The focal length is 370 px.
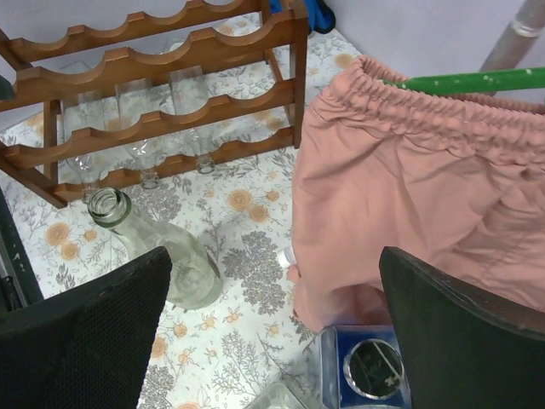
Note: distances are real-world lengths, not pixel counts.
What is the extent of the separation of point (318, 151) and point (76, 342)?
0.659 ft

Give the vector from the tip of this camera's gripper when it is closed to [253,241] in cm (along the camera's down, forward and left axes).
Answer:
(3.9, 43.6, 3.2)

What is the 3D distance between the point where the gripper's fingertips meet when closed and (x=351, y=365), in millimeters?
123

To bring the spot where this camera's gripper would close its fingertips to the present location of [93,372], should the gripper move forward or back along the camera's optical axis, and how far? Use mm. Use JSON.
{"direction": "back", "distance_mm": 61}

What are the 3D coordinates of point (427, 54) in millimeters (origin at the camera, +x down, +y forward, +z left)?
(-240, 588, -250)

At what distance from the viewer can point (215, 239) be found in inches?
23.25

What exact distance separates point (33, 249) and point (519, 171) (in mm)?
665

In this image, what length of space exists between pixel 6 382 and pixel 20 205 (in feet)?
2.274

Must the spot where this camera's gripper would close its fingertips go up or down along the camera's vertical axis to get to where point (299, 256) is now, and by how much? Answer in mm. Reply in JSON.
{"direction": "down", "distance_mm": 26}

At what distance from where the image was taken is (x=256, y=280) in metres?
0.559

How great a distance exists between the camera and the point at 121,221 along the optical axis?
0.292 metres

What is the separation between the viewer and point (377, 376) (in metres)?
0.225

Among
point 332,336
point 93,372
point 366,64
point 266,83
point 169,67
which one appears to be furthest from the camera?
point 266,83

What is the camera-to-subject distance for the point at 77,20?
652mm

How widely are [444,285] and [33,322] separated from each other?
9.8cm

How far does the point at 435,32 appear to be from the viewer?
0.552m

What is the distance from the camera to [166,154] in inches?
25.93

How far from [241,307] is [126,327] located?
1.486 ft

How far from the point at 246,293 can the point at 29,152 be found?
0.362 meters

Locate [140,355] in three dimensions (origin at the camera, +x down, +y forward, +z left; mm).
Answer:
(49, 118, 43)

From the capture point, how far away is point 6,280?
0.573 m

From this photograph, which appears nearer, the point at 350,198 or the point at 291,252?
the point at 350,198

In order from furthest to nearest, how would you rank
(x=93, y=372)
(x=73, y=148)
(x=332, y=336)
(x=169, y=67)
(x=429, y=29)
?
(x=429, y=29) → (x=73, y=148) → (x=169, y=67) → (x=332, y=336) → (x=93, y=372)

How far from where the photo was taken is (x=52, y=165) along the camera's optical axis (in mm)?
604

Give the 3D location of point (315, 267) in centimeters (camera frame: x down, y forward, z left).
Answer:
(5.4, 31.1, -3.6)

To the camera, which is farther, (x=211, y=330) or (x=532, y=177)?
(x=211, y=330)

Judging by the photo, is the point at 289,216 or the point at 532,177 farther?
the point at 289,216
